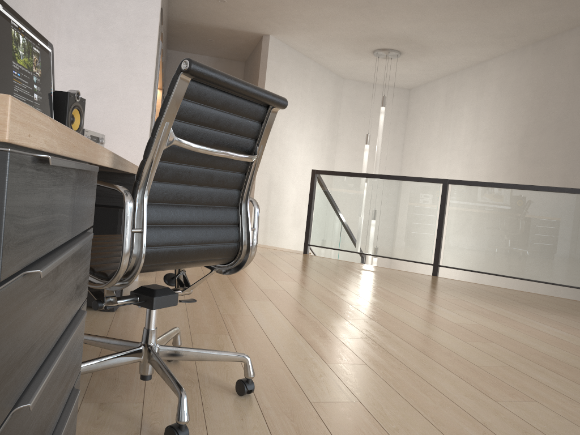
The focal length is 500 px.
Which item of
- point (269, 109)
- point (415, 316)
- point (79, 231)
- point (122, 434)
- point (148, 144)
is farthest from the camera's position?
point (415, 316)

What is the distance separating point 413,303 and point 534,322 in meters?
0.80

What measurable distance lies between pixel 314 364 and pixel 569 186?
418 cm

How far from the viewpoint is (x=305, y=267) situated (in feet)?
15.8

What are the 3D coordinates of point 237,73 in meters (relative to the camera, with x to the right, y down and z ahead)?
(-0.83, -2.28, 7.98)

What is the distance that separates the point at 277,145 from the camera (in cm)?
691

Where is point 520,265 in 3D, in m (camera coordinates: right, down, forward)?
(2.19, 0.45, 4.77)

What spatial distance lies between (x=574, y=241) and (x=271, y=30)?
13.7 feet

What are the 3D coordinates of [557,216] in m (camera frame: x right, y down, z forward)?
(2.46, -0.01, 4.62)

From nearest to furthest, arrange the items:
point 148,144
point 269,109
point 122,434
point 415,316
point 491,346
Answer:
point 148,144
point 122,434
point 269,109
point 491,346
point 415,316

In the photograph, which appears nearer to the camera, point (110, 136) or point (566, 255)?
point (110, 136)

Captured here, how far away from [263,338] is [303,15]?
4.35 m

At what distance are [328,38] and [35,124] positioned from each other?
20.7 ft

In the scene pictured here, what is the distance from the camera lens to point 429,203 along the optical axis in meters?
5.22

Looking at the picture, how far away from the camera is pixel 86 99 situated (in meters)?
3.24

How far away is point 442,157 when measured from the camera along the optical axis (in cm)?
750

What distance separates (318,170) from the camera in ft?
19.3

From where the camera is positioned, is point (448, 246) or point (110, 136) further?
point (448, 246)

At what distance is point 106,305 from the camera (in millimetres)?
1432

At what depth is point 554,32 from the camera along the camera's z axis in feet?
17.7

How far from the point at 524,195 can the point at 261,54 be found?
12.0 feet

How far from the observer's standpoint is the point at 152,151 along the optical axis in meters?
1.26

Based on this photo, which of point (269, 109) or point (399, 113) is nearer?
point (269, 109)
